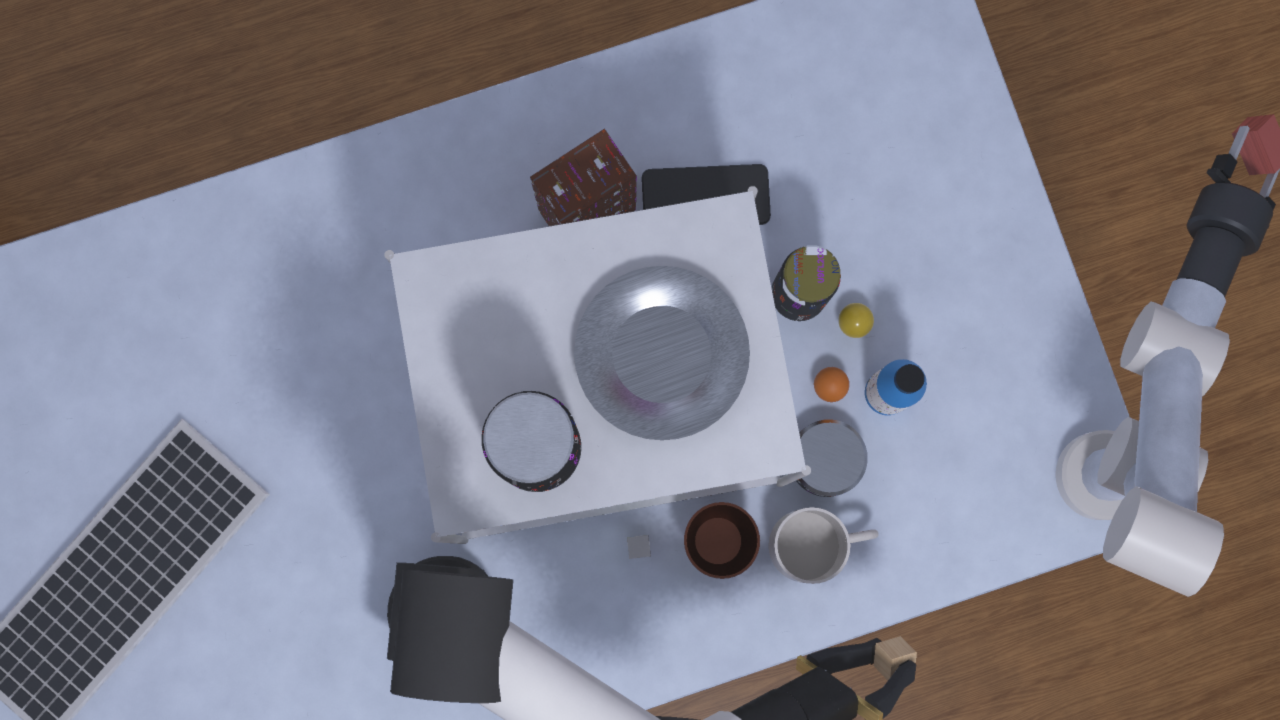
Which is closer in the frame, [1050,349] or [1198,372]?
[1198,372]

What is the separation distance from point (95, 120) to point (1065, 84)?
1690mm

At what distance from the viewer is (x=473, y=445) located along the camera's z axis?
157.8cm

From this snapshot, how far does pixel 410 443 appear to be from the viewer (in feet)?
6.077

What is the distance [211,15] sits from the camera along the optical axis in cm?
288.0

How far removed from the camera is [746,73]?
6.252 ft

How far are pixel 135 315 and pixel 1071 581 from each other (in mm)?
1641

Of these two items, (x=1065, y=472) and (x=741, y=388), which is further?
(x=1065, y=472)

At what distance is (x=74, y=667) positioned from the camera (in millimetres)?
1804

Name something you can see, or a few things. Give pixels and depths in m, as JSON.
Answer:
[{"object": "ball", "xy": [856, 320], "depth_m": 1.832}, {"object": "keyboard", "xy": [122, 575], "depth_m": 1.816}]

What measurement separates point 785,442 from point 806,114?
1.596ft

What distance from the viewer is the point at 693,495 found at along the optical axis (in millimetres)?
1833

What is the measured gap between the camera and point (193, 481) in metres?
1.829

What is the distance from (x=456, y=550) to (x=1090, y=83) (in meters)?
1.596

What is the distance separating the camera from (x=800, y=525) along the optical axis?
184.1 cm

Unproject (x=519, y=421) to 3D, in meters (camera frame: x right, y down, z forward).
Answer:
(-0.105, 0.054, 1.440)

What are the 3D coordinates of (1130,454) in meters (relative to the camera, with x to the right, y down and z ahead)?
(0.485, 0.094, 1.629)

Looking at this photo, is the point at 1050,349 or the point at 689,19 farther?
the point at 689,19
